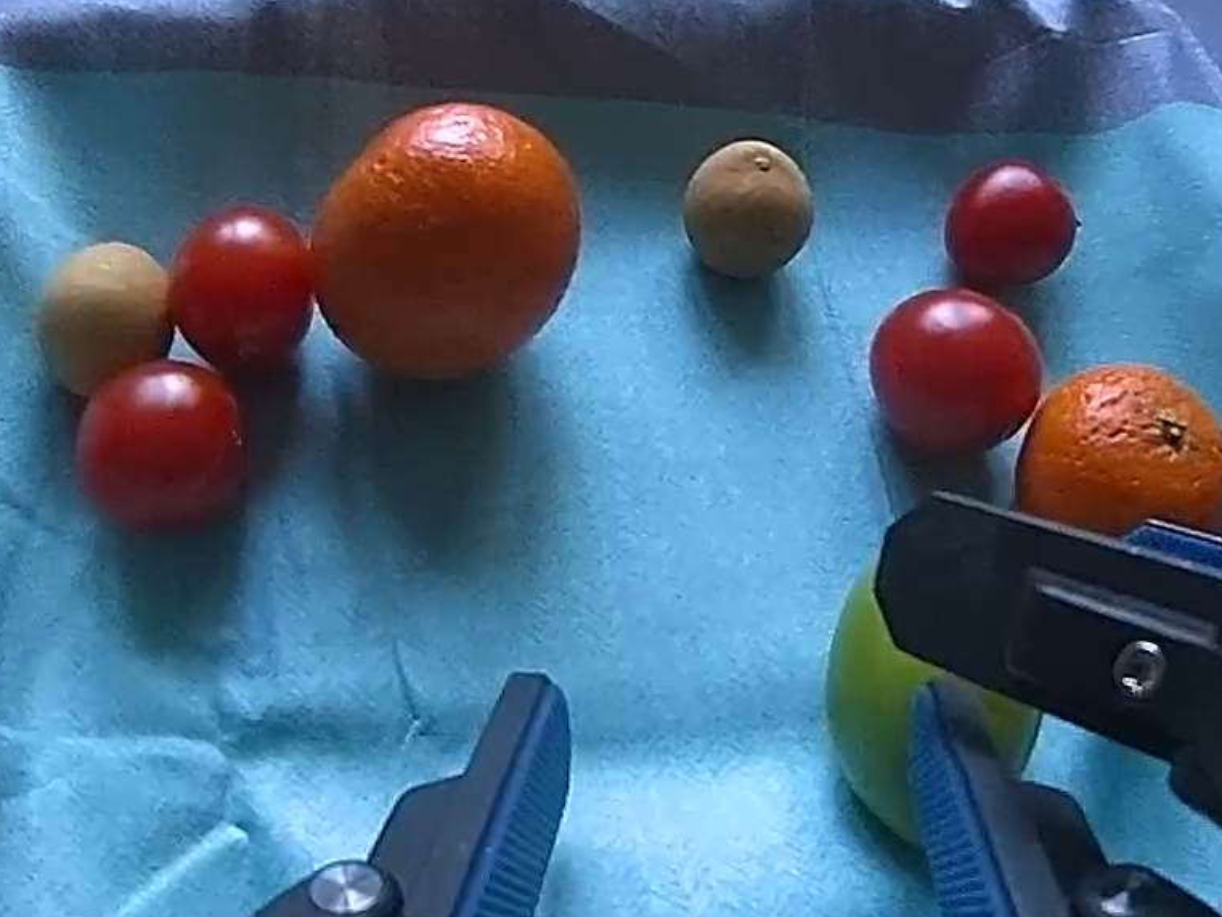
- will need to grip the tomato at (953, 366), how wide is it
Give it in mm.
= 32
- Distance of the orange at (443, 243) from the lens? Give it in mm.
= 139
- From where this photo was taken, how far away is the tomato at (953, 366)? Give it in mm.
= 171
